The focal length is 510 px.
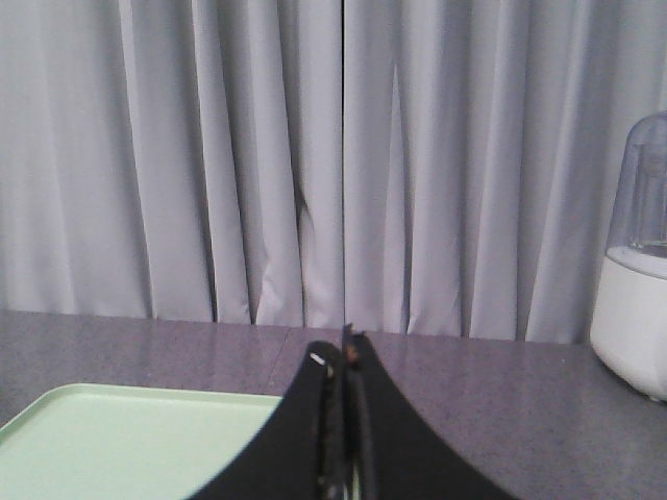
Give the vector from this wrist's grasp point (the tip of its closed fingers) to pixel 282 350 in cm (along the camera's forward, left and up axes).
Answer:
(63.6, 7.2, -13.3)

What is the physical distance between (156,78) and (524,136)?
54.9cm

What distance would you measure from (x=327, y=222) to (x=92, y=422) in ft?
1.39

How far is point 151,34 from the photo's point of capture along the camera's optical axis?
75.6 centimetres

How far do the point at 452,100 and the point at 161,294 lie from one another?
1.813 ft

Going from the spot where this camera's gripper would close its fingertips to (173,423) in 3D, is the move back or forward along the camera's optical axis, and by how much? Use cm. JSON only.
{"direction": "forward", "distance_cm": 43.9}

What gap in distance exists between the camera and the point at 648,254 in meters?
0.65

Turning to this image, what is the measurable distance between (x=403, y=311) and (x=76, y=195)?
0.56 m

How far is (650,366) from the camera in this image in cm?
62.2

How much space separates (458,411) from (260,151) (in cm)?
46.9

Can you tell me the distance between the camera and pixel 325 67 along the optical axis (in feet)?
2.47

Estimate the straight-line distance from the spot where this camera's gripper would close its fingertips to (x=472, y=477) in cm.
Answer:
5.4

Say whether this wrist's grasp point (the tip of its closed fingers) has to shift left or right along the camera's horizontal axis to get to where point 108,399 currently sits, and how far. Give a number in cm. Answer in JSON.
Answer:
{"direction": "left", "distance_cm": 25.9}

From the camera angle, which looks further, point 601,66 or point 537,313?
point 537,313

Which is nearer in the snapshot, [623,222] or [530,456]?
[530,456]

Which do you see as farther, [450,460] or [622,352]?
[622,352]

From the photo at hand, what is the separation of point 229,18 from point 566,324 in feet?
2.29

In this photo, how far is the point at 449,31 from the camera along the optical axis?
0.70 meters

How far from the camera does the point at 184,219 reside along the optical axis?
82.2 centimetres

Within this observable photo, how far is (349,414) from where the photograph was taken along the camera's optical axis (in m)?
0.09

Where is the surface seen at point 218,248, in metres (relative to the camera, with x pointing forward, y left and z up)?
(0.832, 0.181, -0.017)

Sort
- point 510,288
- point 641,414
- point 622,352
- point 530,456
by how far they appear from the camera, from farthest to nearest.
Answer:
point 510,288, point 622,352, point 641,414, point 530,456

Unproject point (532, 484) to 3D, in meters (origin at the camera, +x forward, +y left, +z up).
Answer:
(0.485, -0.189, -0.231)

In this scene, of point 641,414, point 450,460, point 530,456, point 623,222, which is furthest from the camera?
point 623,222

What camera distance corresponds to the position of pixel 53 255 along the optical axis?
2.822 feet

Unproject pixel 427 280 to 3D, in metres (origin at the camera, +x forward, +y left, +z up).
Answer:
(0.799, -0.152, -0.067)

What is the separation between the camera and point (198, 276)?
0.84 meters
